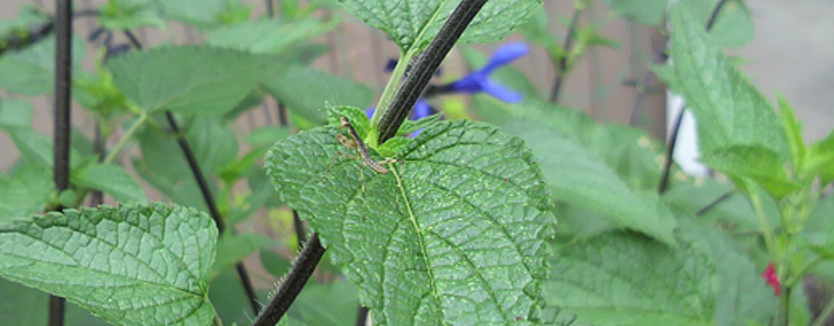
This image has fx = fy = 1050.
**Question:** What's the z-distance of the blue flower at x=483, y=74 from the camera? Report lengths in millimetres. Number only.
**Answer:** 539

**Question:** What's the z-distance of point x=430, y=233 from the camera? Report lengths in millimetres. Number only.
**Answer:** 304

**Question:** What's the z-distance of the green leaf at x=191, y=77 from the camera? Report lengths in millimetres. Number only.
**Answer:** 455

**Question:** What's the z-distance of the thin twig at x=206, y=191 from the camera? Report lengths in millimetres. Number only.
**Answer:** 482

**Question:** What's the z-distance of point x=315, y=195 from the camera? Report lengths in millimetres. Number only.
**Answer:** 304

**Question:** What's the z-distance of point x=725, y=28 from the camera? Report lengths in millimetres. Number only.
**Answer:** 645

